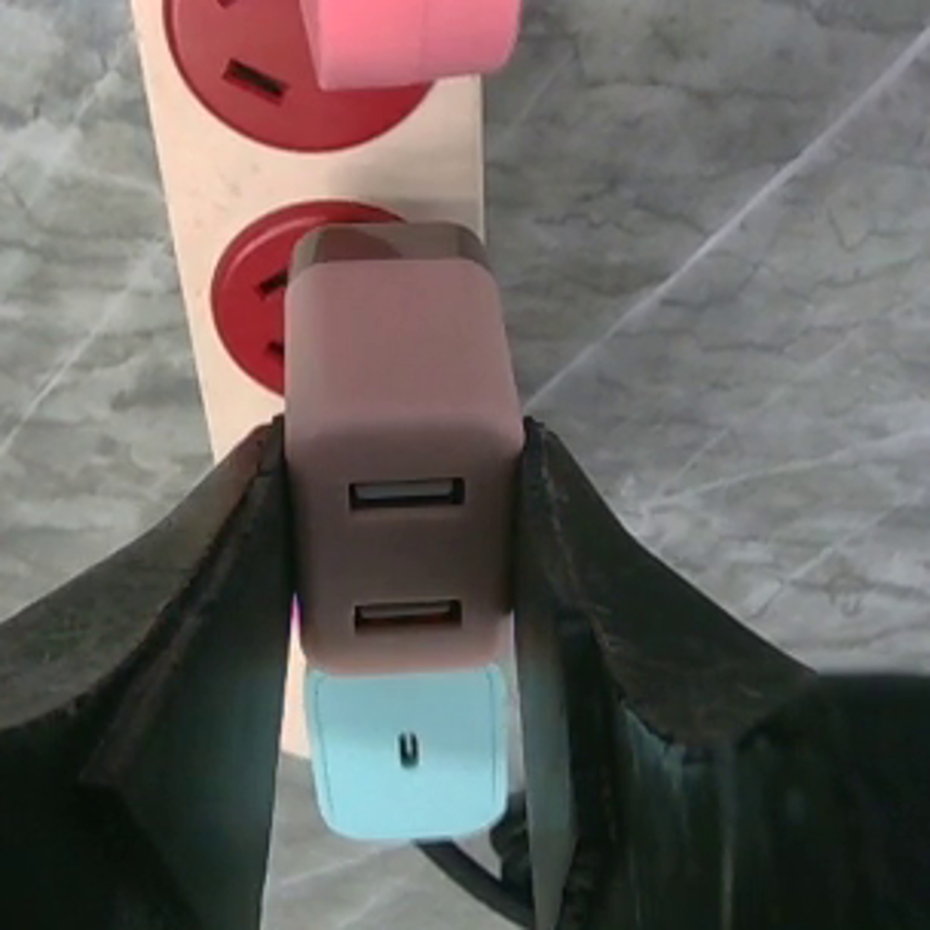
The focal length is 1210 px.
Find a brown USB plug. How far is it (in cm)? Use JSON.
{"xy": [402, 402], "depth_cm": 13.1}
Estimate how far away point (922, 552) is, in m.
0.253
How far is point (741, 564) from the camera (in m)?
0.254
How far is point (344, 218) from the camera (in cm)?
17.2
